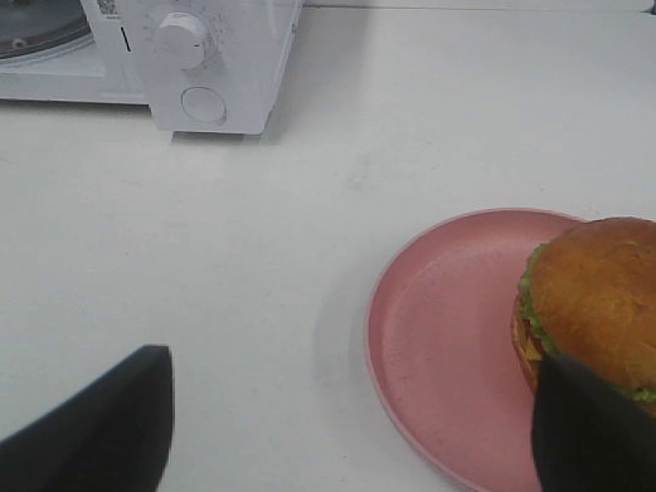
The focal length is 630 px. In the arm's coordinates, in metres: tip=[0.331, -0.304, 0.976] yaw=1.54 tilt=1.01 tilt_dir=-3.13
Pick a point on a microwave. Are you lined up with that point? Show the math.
Microwave: at (198, 27)
Spot straight below the gripper: below the picture
Error right in the picture ≈ -0.119 m
Error up in the picture ≈ 0.342 m
Picture right, in the arm's axes = (cos(yaw), sin(yaw)) = (cos(1.54), sin(1.54)) = (0.031, 1.000)
Picture up, in the arm's axes = (-sin(yaw), cos(yaw)) = (-1.000, 0.031)
Move = error right × picture right + error up × picture up = -0.119 × (0.031, 1.000) + 0.342 × (-1.000, 0.031) = (-0.346, -0.108) m
New position = tip + move = (0.331, -0.304) + (-0.346, -0.108) = (-0.015, -0.412) m
Length of the move = √((-0.346)² + (-0.108)²) = 0.362 m
Lined up (within 0.02 m)? 0.362 ≥ 0.02, so no
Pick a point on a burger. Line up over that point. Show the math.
Burger: at (625, 310)
Spot straight below the gripper: below the picture
Error right in the picture ≈ 0.117 m
Error up in the picture ≈ 0.098 m
Picture right, in the arm's axes = (cos(yaw), sin(yaw)) = (cos(1.54), sin(1.54)) = (0.031, 1.000)
Picture up, in the arm's axes = (-sin(yaw), cos(yaw)) = (-1.000, 0.031)
Move = error right × picture right + error up × picture up = 0.117 × (0.031, 1.000) + 0.098 × (-1.000, 0.031) = (-0.094, 0.120) m
New position = tip + move = (0.331, -0.304) + (-0.094, 0.120) = (0.237, -0.184) m
Length of the move = √((-0.094)² + 0.120²) = 0.152 m
Lined up before moving (within 0.02 m)? 0.152 ≥ 0.02, so no
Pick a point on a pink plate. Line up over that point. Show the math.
Pink plate: at (448, 342)
Spot straight below the gripper: below the picture
Error right in the picture ≈ 0.047 m
Error up in the picture ≈ 0.130 m
Picture right, in the arm's axes = (cos(yaw), sin(yaw)) = (cos(1.54), sin(1.54)) = (0.031, 1.000)
Picture up, in the arm's axes = (-sin(yaw), cos(yaw)) = (-1.000, 0.031)
Move = error right × picture right + error up × picture up = 0.047 × (0.031, 1.000) + 0.130 × (-1.000, 0.031) = (-0.129, 0.051) m
New position = tip + move = (0.331, -0.304) + (-0.129, 0.051) = (0.202, -0.253) m
Length of the move = √((-0.129)² + 0.051²) = 0.139 m
Lined up before moving (within 0.02 m)? 0.139 ≥ 0.02, so no
